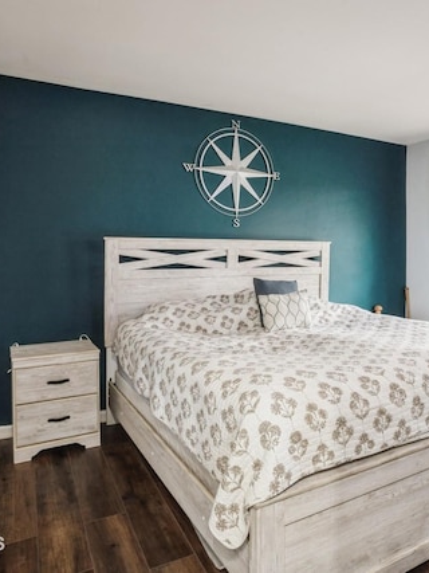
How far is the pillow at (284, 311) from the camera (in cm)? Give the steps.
Edges: (260, 312), (310, 312)
Actual size ≈ 35.9 cm
Apparent size = 310 − 260 = 50 px
Focal length ≈ 430 px
Distance from the camera = focal length × actual size / apparent size = 430 × 35.9 / 50 = 308.7 cm
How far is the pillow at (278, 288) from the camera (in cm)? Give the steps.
Edges: (253, 286), (298, 286)
Actual size ≈ 33.9 cm
Apparent size = 298 − 253 = 45 px
Distance from the camera = focal length × actual size / apparent size = 430 × 33.9 / 45 = 323.9 cm
